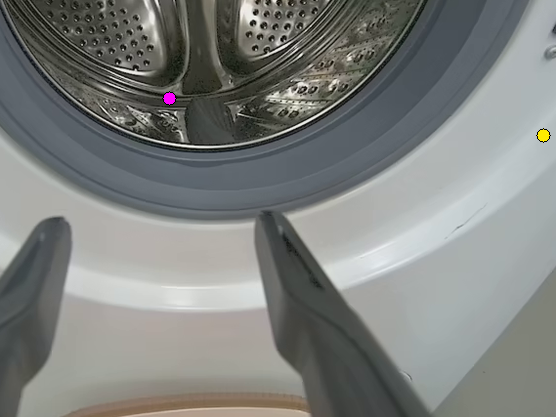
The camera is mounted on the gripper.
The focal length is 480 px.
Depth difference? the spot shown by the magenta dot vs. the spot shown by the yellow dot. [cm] 25.8
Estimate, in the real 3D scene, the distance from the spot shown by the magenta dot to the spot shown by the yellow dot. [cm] 41.5
